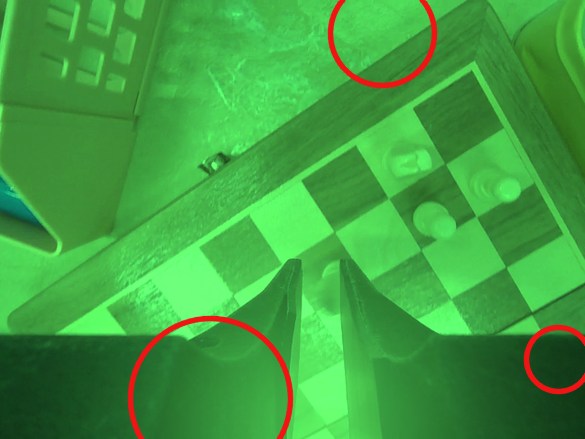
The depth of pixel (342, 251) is 7.6 inches.
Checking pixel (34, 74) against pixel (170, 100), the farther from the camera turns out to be pixel (170, 100).
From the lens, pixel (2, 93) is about 5.2 inches away.
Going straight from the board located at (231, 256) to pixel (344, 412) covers 4.1 inches.
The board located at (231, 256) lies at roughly 7.9 inches from the camera.
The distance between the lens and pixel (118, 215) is 9.0 inches.
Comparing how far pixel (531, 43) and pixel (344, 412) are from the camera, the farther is pixel (344, 412).
